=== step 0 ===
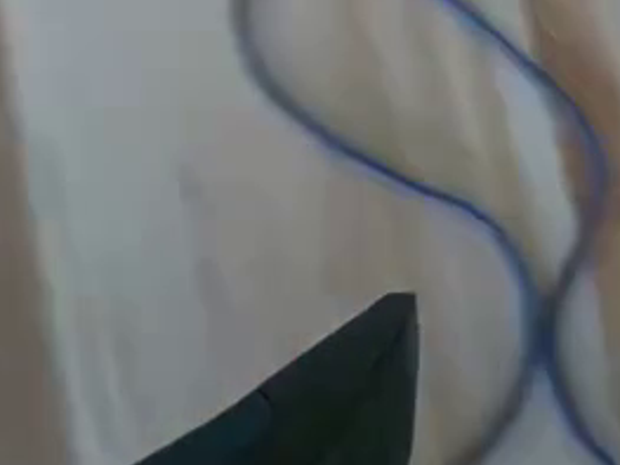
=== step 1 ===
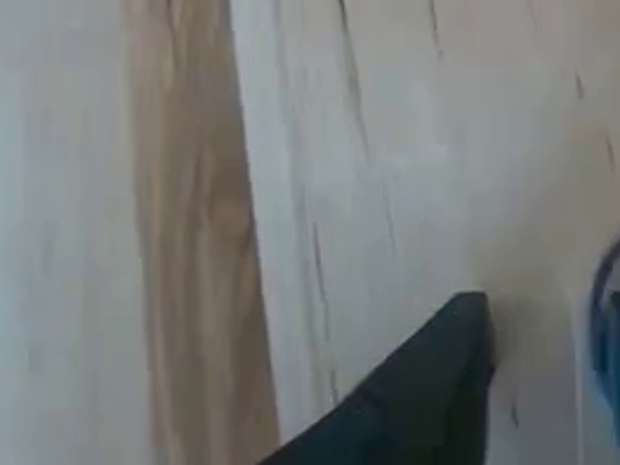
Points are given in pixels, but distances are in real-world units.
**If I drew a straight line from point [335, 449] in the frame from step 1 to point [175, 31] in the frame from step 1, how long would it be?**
The distance is about 7.0 cm.

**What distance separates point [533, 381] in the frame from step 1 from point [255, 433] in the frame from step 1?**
That's roughly 3.6 cm.

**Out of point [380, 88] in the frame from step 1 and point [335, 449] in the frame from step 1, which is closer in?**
Should be point [335, 449] in the frame from step 1.

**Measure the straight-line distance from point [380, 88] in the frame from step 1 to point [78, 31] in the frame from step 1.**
approx 4.4 cm

